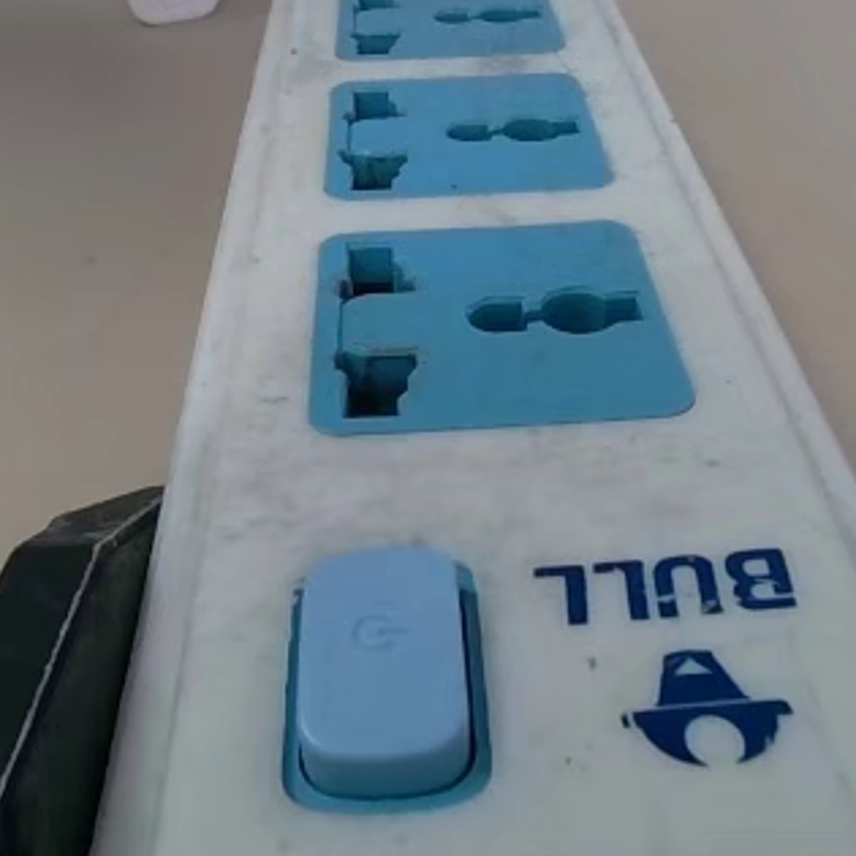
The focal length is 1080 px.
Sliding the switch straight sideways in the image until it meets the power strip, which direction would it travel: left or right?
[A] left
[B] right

[B]

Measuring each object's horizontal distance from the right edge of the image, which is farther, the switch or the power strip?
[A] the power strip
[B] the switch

[B]

